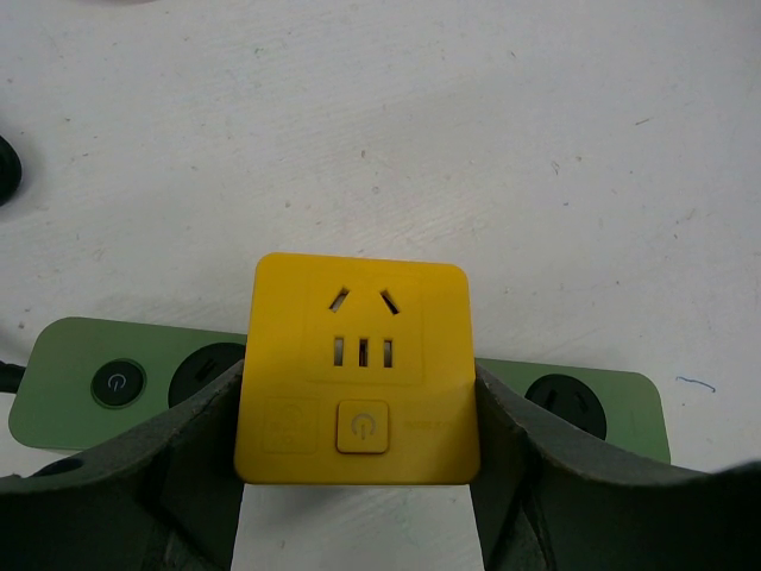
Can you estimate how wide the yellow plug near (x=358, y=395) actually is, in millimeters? 57 mm.
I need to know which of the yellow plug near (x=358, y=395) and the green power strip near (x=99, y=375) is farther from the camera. The green power strip.
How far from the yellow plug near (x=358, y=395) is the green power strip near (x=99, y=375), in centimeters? 10.7 cm.
